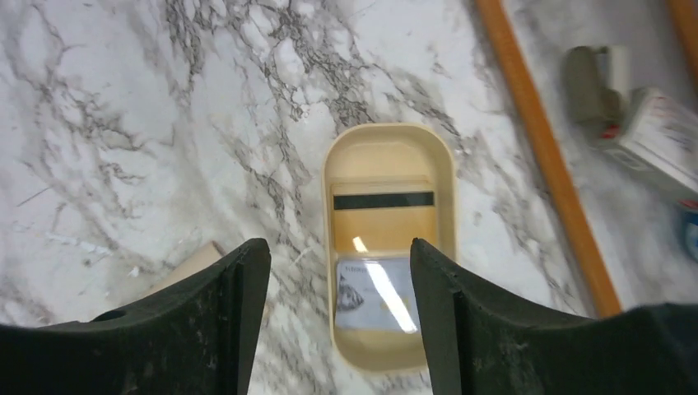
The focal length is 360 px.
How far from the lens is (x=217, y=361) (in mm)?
92

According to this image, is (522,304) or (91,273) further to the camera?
(91,273)

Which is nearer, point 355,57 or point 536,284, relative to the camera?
point 355,57

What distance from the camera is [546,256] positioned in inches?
12.84

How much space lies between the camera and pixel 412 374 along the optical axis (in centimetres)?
31.4

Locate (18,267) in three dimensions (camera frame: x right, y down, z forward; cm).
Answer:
(-26.4, 5.4, 28.0)

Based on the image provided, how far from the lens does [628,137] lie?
279 mm

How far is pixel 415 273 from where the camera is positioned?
0.14 meters

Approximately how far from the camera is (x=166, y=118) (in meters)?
0.29

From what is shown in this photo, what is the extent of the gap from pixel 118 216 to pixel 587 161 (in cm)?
41.3

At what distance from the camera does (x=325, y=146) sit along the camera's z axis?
0.30 metres

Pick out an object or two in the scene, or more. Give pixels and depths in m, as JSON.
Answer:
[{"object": "oval tray", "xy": [388, 132], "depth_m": 0.294}, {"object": "credit cards", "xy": [383, 222], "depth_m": 0.301}]

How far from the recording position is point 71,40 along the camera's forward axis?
28.1cm

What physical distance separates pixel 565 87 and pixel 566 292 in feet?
0.62

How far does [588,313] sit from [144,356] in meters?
0.38

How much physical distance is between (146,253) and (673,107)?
43.9cm

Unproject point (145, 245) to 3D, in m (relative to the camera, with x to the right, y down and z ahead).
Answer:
(-0.168, 0.038, 0.290)
